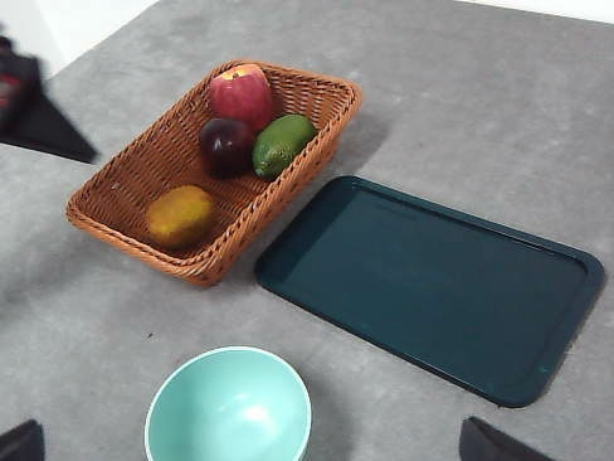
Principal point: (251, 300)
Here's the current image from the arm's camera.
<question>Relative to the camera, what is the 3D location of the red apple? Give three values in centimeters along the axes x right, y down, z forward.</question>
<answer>-1.0, -22.1, 60.3</answer>
